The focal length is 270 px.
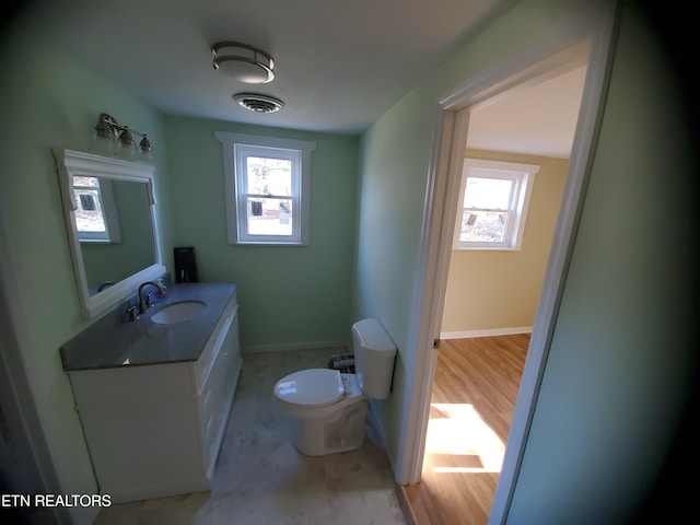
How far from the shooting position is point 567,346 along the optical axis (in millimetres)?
646

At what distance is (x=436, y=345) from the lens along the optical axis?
1357 millimetres

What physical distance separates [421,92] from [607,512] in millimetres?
1574

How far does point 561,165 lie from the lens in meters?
2.99

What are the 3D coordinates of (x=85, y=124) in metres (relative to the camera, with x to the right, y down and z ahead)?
(-1.31, -0.69, 1.33)

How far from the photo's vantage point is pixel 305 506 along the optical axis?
1440 millimetres

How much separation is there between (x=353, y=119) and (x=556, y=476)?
2.16 metres

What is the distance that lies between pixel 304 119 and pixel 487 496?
2736 millimetres

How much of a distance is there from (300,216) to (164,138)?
1.25m

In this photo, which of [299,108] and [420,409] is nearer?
[420,409]

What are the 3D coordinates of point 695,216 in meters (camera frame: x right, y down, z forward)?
(0.55, -0.07, 0.43)

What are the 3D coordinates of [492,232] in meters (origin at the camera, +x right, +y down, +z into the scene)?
(1.69, -0.36, 3.18)

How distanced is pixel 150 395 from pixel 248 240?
1598 mm

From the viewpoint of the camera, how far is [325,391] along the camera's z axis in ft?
5.56

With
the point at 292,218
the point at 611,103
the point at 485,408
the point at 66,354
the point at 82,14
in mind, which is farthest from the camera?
the point at 292,218

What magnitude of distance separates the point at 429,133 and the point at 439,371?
222cm

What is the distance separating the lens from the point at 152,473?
4.64ft

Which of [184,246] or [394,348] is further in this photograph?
[184,246]

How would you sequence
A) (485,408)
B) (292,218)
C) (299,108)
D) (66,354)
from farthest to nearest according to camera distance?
(292,218) > (485,408) > (299,108) > (66,354)

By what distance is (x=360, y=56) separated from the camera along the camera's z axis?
1.12 meters

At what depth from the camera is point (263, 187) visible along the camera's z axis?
258 cm

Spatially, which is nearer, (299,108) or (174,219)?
(299,108)

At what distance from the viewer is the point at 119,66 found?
1.31 meters
